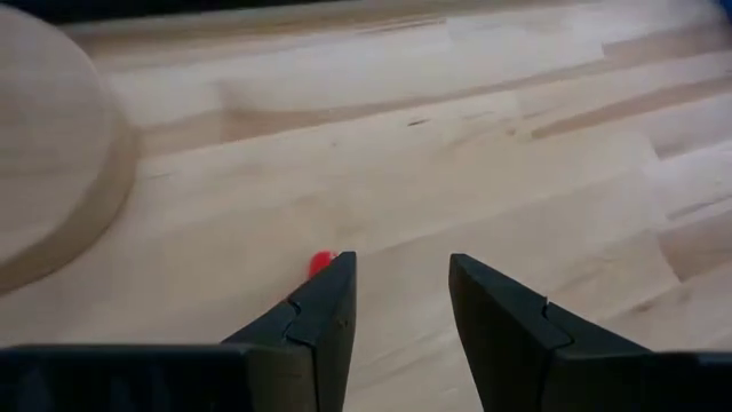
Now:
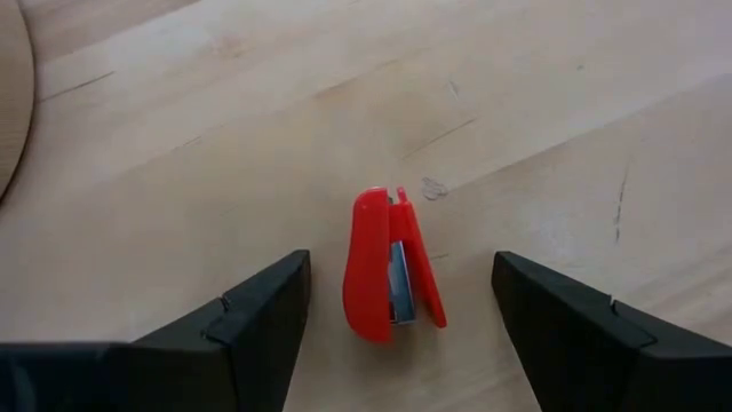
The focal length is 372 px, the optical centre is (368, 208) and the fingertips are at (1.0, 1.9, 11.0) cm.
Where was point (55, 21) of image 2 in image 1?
[151, 137]
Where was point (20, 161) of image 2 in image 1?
[117, 212]
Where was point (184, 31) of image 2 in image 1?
[227, 156]
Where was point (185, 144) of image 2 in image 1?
[218, 216]
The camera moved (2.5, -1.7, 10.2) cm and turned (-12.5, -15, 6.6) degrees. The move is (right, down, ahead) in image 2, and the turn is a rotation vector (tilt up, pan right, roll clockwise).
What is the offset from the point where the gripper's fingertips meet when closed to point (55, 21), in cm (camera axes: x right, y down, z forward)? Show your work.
Same point in image 1: (151, 137)
Lens distortion: small
With the camera's turn undone = (151, 137) rotated by (12.5, 15, -6.6) degrees = (248, 80)
Shift in x = 248 − 55 = 193 px
Pixels from centre = 248 − 368 = -120 px
Depth = (focal length × move right − pixels from centre × move ahead) ÷ shift = (372 × 2.5 − (-120) × 10.2) ÷ 193 = (930 − (-1224)) ÷ 193 = 2154 ÷ 193 = 11.2 cm
Right of the camera ≈ -9.6 cm
Down from the camera ≈ -5.8 cm
Offset = (right, down, depth) − fingertips = (-9.6, -5.8, 11.2) − (1.0, 1.9, 11.0) = (-10.6, -7.7, 0.2) cm
Between the fingers? no
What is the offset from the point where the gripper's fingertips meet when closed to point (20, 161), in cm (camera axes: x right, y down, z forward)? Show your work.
Same point in image 1: (117, 212)
Lens distortion: small
With the camera's turn undone = (117, 212) rotated by (12.5, 15, -6.6) degrees = (235, 155)
Shift in x = 235 − 20 = 215 px
Pixels from centre = 235 − 368 = -133 px
Depth = (focal length × move right − pixels from centre × move ahead) ÷ shift = (372 × 2.5 − (-133) × 10.2) ÷ 215 = (930 − (-1356.6)) ÷ 215 = 2286.6 ÷ 215 = 10.6 cm
Right of the camera ≈ -10.1 cm
Down from the camera ≈ -1.4 cm
Offset = (right, down, depth) − fingertips = (-10.1, -1.4, 10.6) − (1.0, 1.9, 11.0) = (-11.1, -3.3, -0.4) cm
Between the fingers? no
